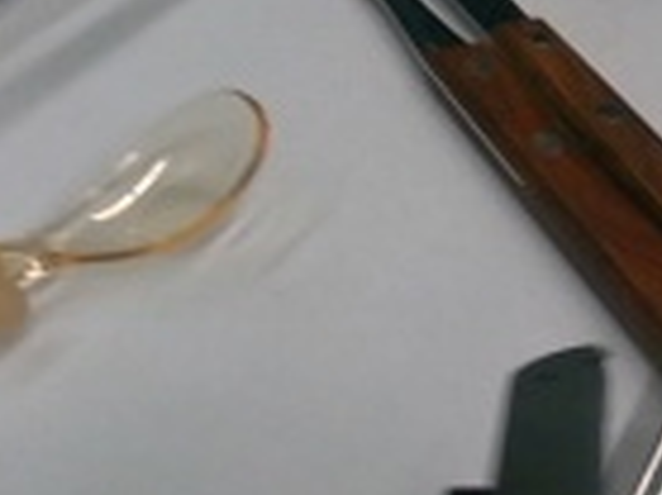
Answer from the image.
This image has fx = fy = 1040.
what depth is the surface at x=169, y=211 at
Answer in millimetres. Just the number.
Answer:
207
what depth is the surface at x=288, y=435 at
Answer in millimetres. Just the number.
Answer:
170
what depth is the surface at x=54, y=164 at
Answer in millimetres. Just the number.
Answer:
216
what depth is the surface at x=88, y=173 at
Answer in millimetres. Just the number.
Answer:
215
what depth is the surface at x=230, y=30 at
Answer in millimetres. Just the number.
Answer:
249
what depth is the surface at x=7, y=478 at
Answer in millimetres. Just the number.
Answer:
166
